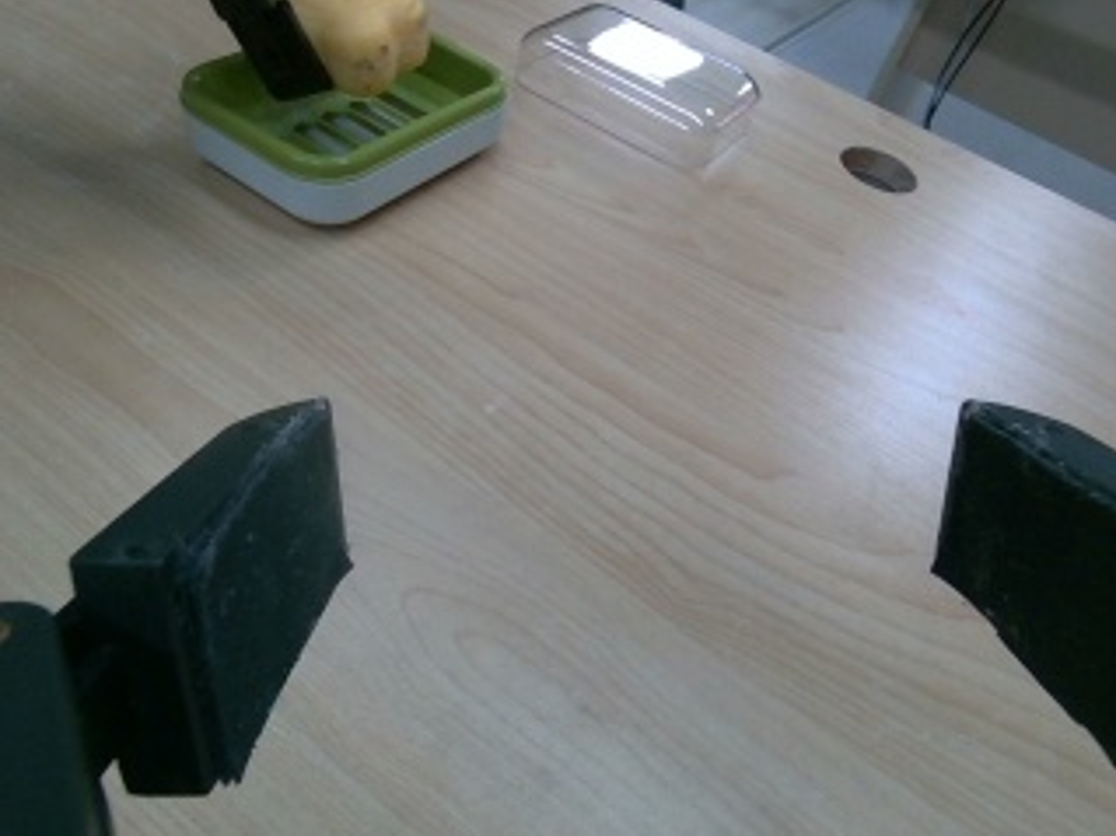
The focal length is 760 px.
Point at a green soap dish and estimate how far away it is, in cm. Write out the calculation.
Position in the image: (407, 138)
Opposite edges: (194, 146), (497, 120)
Size in the image = sqrt((497 - 194)^2 + (146 - 120)^2) = 304 px
True size ≈ 13.2 cm
Distance = focal length * true size / size in the image = 760 * 13.2 / 304 = 33.0 cm
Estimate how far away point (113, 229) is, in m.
0.303
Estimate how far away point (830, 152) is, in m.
0.456
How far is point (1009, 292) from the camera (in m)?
0.392
